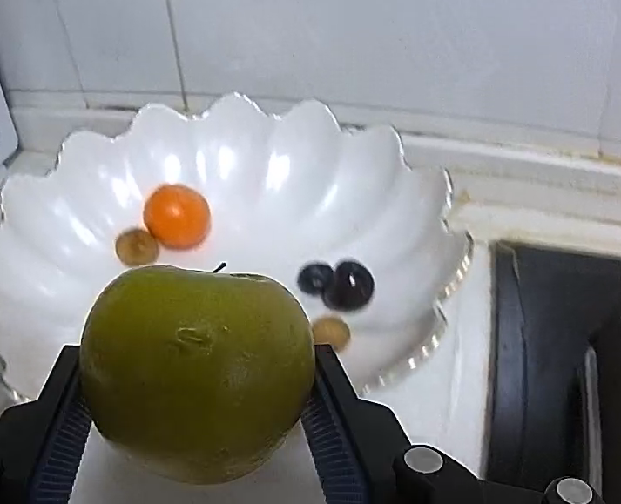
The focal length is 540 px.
Question: Quick sanity check: pixel 536,80 more than 19 centimeters out from the camera? Reply YES or NO.
Answer: YES

Question: How far off is pixel 477,305 from whoever took this picture?
Answer: The depth is 32.6 centimeters.

Question: Give me the range from the camera to pixel 210,69.
Answer: Roughly 40.3 centimeters.

Question: Depth to pixel 242,35, please.
Answer: Estimated at 37.8 centimeters.

Question: How far into the scene is pixel 279,247, counting from the camera?
Answer: Looks like 35.8 centimeters.

Question: Depth reading at pixel 13,213?
Answer: The camera is 30.3 centimeters from pixel 13,213.

Question: What is the depth value of pixel 129,433?
Answer: About 9.4 centimeters.

